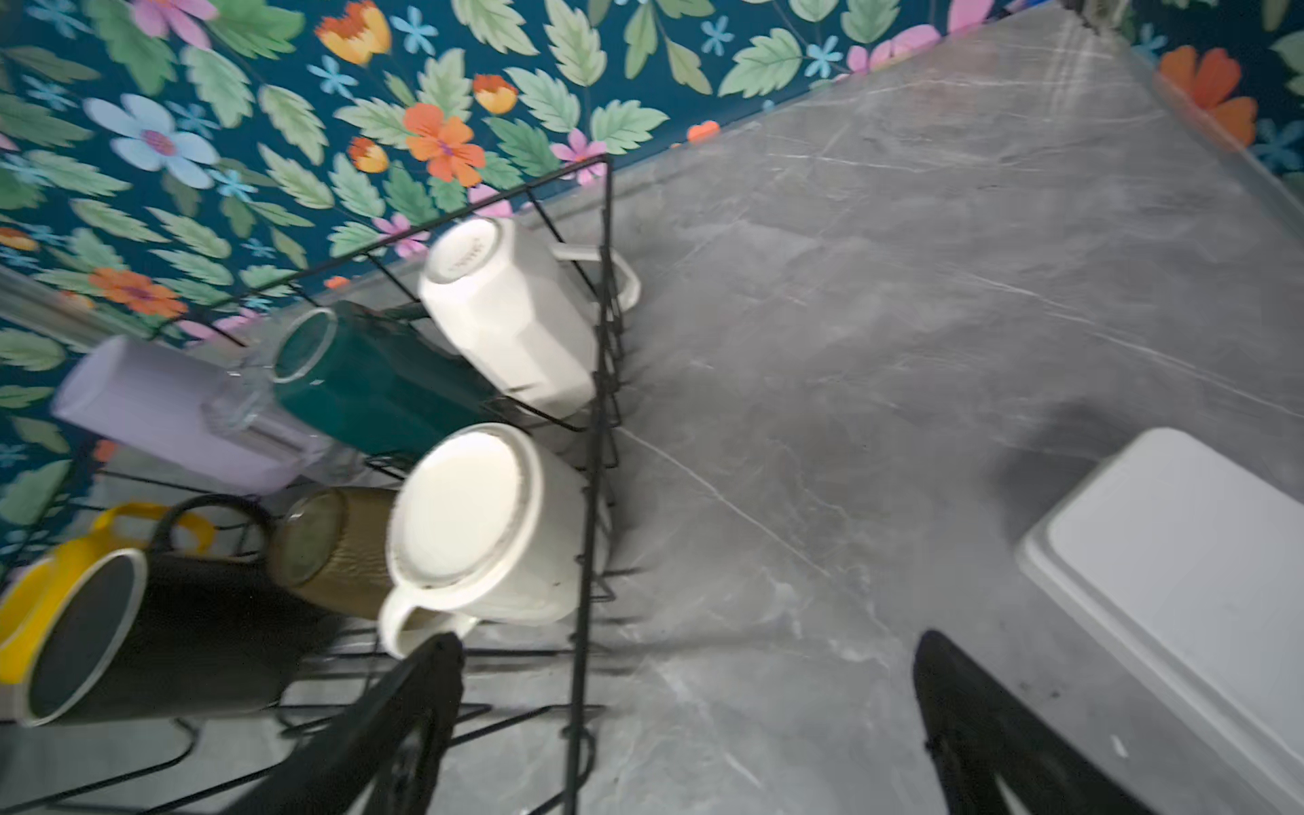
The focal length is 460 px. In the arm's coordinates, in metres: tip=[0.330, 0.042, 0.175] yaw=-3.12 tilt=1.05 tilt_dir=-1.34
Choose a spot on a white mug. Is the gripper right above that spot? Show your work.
White mug: pixel (513, 310)
Spot straight below the gripper: (793, 674)
Error right in the image ≈ -0.115 m
Error up in the image ≈ 0.164 m
Image right, in the arm's axes = (cos(yaw), sin(yaw)) = (cos(-3.12), sin(-3.12)) = (-1.000, -0.022)
Image up, in the arm's axes = (-sin(yaw), cos(yaw)) = (0.022, -1.000)
Move = error right · image right + error up · image up = -0.115 · (-1.000, -0.022) + 0.164 · (0.022, -1.000) = (0.119, -0.161) m
Target = tip + move = (0.330, 0.042) + (0.119, -0.161) = (0.449, -0.119) m
Length of the move = √(0.119² + (-0.161)²) = 0.200 m
Lined up (within 0.02 m)? 0.200 ≥ 0.02, so no
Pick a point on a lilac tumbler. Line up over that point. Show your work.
Lilac tumbler: pixel (170, 388)
Spot straight below the gripper: (793, 674)
Error right in the image ≈ -0.398 m
Error up in the image ≈ 0.167 m
Image right, in the arm's axes = (cos(yaw), sin(yaw)) = (cos(-3.12), sin(-3.12)) = (-1.000, -0.022)
Image up, in the arm's axes = (-sin(yaw), cos(yaw)) = (0.022, -1.000)
Move = error right · image right + error up · image up = -0.398 · (-1.000, -0.022) + 0.167 · (0.022, -1.000) = (0.402, -0.158) m
Target = tip + move = (0.330, 0.042) + (0.402, -0.158) = (0.732, -0.116) m
Length of the move = √(0.402² + (-0.158)²) = 0.432 m
Lined up to begin with (within 0.02 m)? 0.432 ≥ 0.02, so no
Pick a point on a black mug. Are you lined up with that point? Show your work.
Black mug: pixel (174, 635)
Spot straight below the gripper: (793, 674)
Error right in the image ≈ -0.310 m
Error up in the image ≈ 0.019 m
Image right, in the arm's axes = (cos(yaw), sin(yaw)) = (cos(-3.12), sin(-3.12)) = (-1.000, -0.022)
Image up, in the arm's axes = (-sin(yaw), cos(yaw)) = (0.022, -1.000)
Move = error right · image right + error up · image up = -0.310 · (-1.000, -0.022) + 0.019 · (0.022, -1.000) = (0.310, -0.012) m
Target = tip + move = (0.330, 0.042) + (0.310, -0.012) = (0.640, 0.030) m
Length of the move = √(0.310² + (-0.012)²) = 0.310 m
Lined up (within 0.02 m)? 0.310 ≥ 0.02, so no
